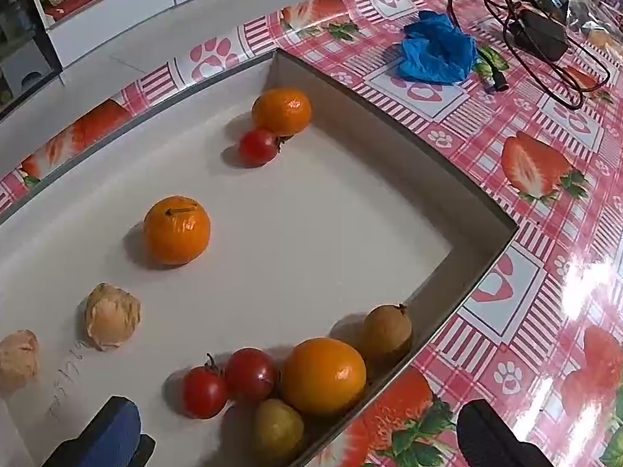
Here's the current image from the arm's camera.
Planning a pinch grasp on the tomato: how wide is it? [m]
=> 0.027 m
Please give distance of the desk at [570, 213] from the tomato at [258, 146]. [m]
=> 0.229 m
